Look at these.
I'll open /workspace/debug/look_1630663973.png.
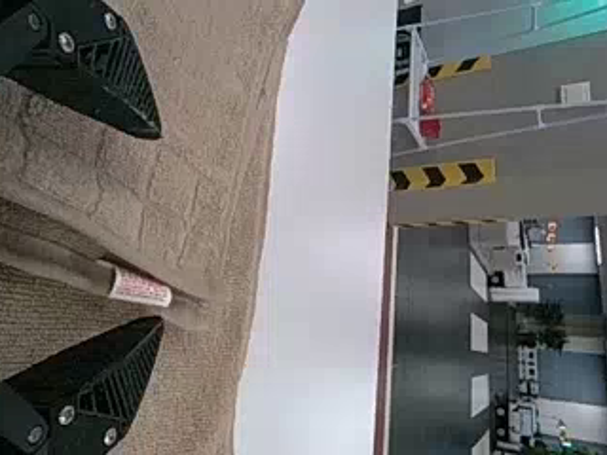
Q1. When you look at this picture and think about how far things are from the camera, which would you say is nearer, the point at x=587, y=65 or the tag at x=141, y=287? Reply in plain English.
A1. Between the point at x=587, y=65 and the tag at x=141, y=287, the lens is nearest to the tag at x=141, y=287.

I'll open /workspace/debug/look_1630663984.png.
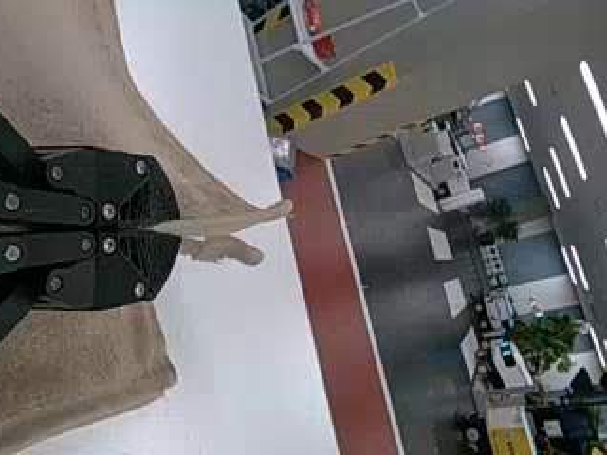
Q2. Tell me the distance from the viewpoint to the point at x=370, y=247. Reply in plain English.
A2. The distance between the lens and the point at x=370, y=247 is 377.5 cm.

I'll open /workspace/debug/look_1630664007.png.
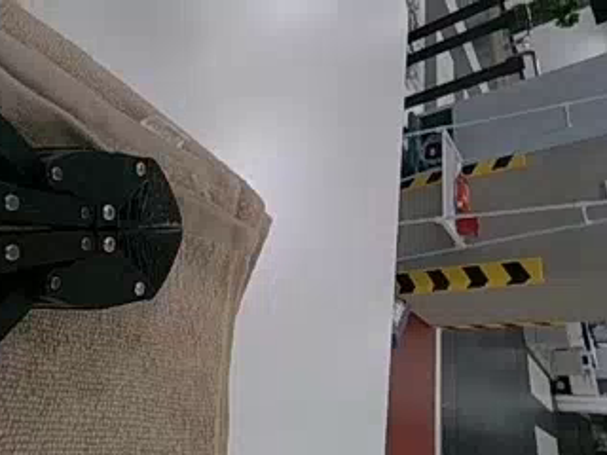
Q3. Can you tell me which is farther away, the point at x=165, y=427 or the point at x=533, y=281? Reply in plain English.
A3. Of the pair the point at x=165, y=427 and the point at x=533, y=281, the one farther out is the point at x=533, y=281.

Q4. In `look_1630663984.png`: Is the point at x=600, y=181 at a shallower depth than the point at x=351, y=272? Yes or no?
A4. No

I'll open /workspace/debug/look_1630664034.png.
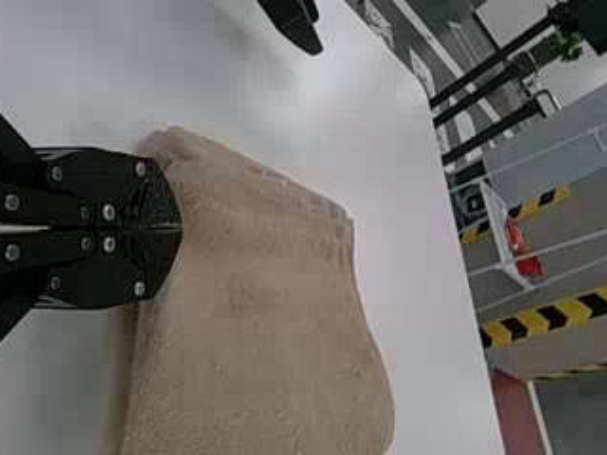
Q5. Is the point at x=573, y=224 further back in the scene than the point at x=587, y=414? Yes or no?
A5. No

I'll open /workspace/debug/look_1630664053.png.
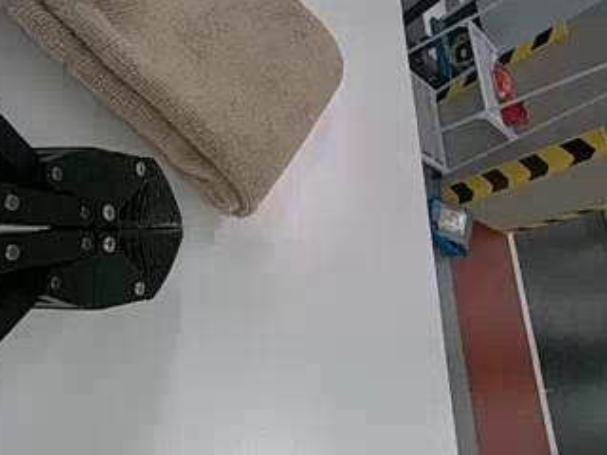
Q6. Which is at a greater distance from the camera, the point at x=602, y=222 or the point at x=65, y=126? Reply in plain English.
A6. When the point at x=602, y=222 and the point at x=65, y=126 are compared by camera distance, the farther is the point at x=602, y=222.

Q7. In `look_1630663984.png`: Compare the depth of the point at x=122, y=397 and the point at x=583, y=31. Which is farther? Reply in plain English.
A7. Between the point at x=583, y=31 and the point at x=122, y=397, the one that lies farther from the camera is the point at x=583, y=31.

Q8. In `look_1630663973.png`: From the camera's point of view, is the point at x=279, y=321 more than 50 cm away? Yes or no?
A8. No

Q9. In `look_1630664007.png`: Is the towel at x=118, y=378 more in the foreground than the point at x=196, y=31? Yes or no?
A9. Yes

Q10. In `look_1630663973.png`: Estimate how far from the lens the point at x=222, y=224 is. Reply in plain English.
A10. The camera's distance to the point at x=222, y=224 comes out to 25.0 cm.

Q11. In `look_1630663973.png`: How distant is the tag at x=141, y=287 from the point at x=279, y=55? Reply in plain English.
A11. The tag at x=141, y=287 lies at a distance from the point at x=279, y=55 of about 20.9 cm.

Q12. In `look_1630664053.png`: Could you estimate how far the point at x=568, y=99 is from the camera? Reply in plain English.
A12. The camera depth at the point at x=568, y=99 is 183.3 cm.

